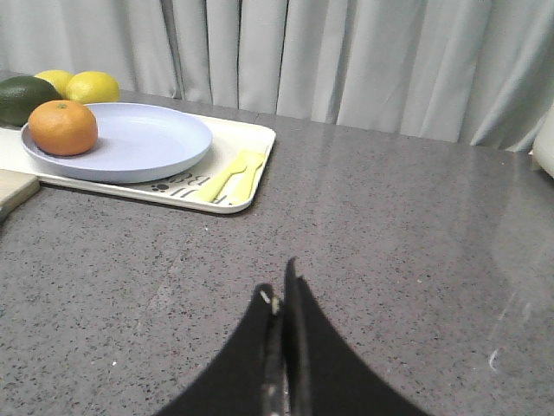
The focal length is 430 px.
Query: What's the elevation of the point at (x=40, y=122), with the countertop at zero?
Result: 5.0 cm
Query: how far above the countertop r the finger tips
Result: 16.2 cm
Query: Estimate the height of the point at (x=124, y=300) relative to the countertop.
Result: 0.0 cm
